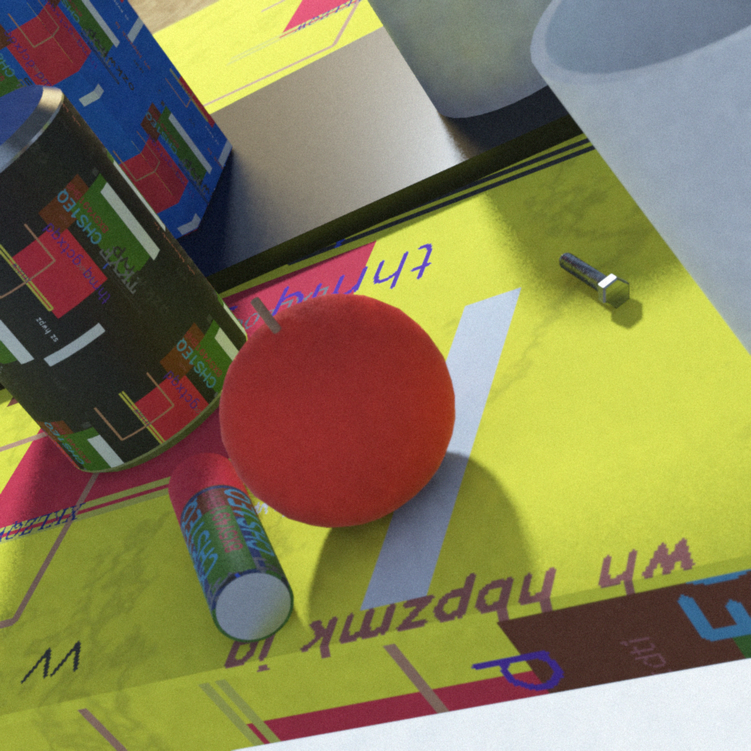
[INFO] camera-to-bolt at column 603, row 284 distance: 41.6 cm
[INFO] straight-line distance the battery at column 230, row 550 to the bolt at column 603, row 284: 12.2 cm
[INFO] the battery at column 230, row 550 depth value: 39.3 cm
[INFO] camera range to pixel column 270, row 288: 55.7 cm
